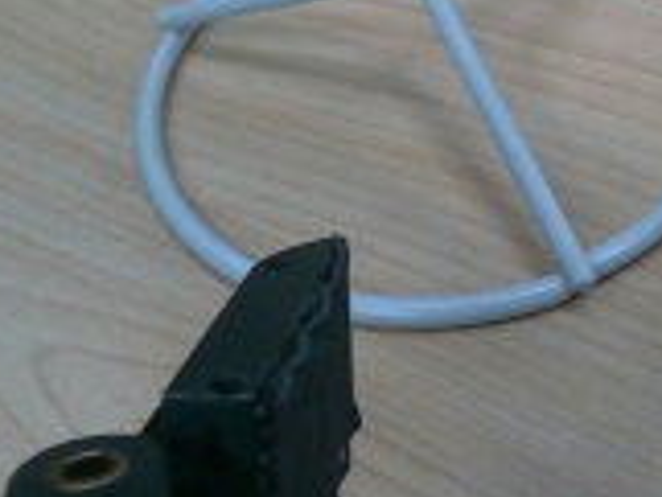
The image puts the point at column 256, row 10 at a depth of 21 cm.
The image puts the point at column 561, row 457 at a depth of 15 cm.
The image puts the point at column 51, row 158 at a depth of 21 cm.
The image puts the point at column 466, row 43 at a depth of 18 cm.
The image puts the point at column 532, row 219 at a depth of 18 cm.
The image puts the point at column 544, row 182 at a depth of 17 cm.
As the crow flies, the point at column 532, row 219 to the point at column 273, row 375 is 11 cm.
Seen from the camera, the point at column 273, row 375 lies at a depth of 8 cm.
